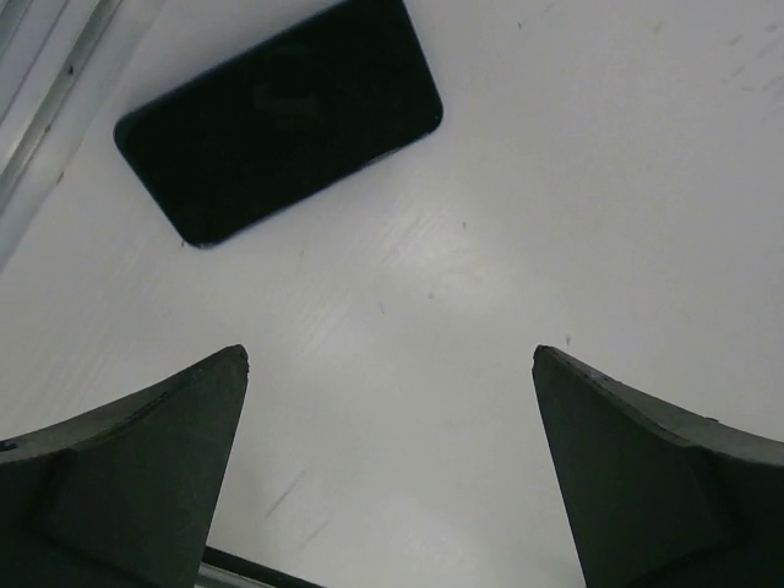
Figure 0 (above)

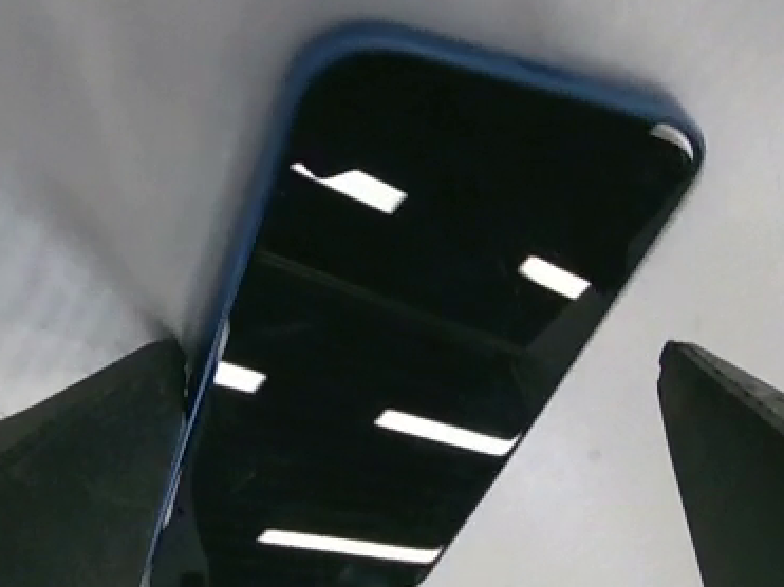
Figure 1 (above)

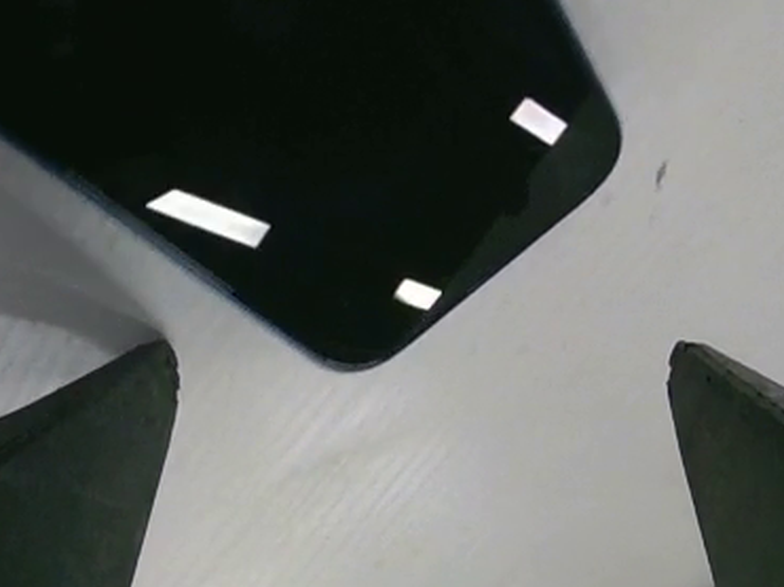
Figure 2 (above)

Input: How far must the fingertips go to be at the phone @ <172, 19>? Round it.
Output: Roughly 7 centimeters.
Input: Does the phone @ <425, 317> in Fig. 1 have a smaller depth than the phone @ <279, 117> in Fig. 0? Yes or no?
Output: Yes.
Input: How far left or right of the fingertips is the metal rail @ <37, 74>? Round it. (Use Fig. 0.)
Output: Left: 16 centimeters.
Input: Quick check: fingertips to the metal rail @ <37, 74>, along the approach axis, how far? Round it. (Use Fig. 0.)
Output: Roughly 13 centimeters.
